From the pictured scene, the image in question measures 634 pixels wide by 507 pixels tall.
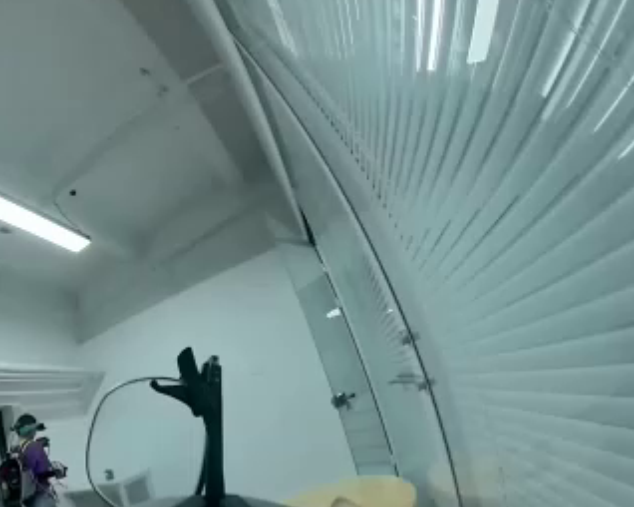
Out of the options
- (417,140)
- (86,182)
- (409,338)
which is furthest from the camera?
(86,182)

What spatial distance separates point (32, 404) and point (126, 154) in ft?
9.007

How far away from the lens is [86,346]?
276.2 centimetres

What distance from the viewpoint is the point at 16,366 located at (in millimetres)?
1597

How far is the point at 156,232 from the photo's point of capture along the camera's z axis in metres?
3.217

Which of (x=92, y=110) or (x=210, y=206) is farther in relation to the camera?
(x=210, y=206)

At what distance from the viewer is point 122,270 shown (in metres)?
3.085

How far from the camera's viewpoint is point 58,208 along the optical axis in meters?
2.141

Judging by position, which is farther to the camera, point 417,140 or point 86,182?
point 86,182

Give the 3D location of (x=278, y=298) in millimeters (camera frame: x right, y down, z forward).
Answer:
(-351, 408, 2786)

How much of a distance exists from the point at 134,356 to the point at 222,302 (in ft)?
3.904

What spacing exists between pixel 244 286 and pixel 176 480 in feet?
6.982

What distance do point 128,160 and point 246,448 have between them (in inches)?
112.07

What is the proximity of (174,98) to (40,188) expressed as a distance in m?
1.362

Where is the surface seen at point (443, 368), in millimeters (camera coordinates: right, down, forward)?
(243, 195, 538)

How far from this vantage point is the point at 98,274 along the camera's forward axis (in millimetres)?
3128

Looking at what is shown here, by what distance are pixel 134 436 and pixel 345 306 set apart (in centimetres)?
265.0

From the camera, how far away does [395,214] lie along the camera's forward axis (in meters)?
0.558

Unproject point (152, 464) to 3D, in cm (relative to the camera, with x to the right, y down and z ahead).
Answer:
(-160.4, 211.7, 220.2)

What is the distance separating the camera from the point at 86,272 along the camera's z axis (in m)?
3.011

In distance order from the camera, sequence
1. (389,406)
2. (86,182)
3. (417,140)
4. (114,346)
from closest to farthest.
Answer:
(417,140)
(389,406)
(86,182)
(114,346)

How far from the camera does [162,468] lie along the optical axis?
86.14 inches
